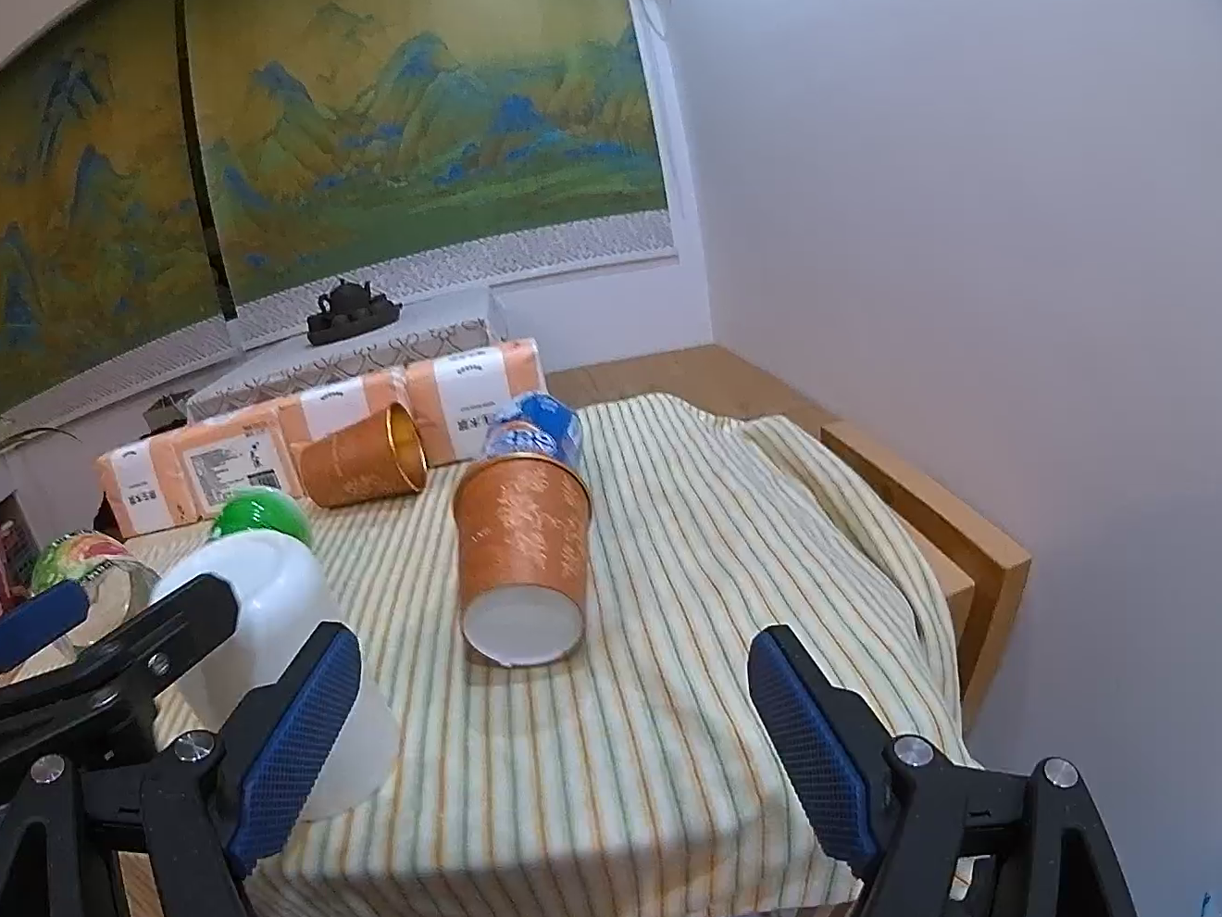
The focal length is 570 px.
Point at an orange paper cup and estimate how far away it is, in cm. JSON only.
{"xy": [521, 556], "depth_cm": 23.8}
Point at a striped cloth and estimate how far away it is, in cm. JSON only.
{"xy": [689, 666], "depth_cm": 22.8}
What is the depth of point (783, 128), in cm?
103.8
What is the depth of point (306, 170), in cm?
153.8
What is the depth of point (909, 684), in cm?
18.4
